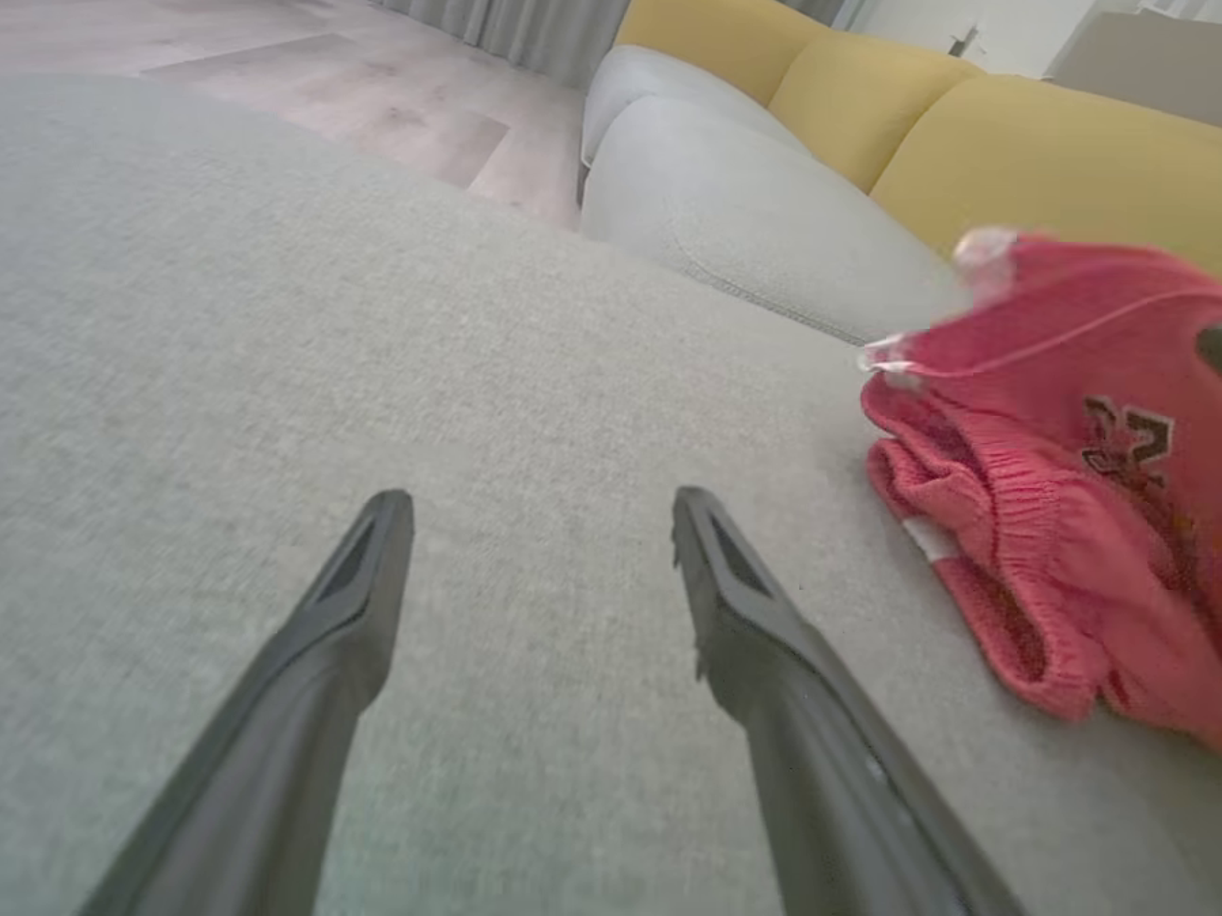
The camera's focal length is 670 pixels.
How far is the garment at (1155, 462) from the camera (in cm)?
20.2
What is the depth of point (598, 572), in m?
0.19
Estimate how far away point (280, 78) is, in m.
1.71
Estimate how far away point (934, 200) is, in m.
1.27
